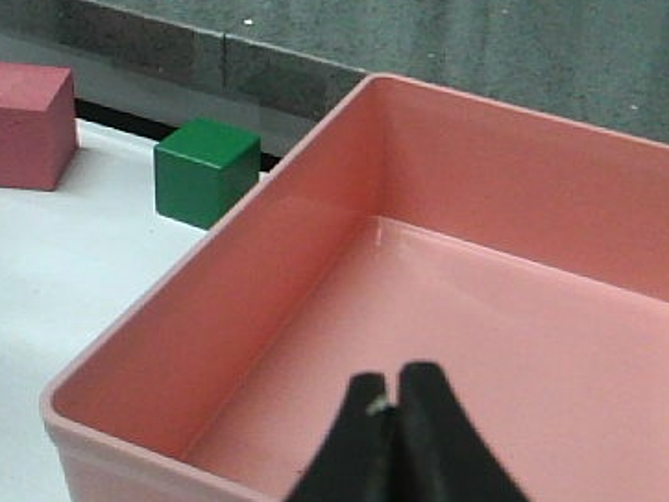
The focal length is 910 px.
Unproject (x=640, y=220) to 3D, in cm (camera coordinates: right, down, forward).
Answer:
(17.9, -1.8, 52.4)

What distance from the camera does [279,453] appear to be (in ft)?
1.407

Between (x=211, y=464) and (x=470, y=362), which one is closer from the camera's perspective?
(x=211, y=464)

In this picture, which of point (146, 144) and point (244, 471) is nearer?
point (244, 471)

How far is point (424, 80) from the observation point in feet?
1.855

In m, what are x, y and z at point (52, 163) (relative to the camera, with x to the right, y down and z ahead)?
(-0.180, -0.057, 0.594)

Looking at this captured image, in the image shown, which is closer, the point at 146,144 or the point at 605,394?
the point at 605,394

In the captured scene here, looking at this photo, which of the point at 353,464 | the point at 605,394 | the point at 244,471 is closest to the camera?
the point at 353,464

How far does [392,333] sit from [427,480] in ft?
1.370

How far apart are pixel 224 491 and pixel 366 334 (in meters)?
0.218

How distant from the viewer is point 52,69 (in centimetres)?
61.1

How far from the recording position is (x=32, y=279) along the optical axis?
0.529m

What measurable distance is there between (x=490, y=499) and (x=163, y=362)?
1.032ft

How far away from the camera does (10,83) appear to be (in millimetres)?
588

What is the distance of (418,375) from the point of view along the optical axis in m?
0.111

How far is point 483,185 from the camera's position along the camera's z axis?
55.3cm

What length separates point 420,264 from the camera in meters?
0.558

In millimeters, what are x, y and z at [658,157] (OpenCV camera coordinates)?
(182, -52, 500)

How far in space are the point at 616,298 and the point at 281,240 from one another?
0.714 feet

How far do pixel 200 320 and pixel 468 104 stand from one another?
218 millimetres

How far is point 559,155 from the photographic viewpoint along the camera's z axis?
0.523 metres

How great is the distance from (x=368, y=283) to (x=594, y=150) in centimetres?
15.2

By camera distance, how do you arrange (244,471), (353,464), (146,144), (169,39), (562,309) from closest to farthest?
(353,464)
(244,471)
(562,309)
(169,39)
(146,144)
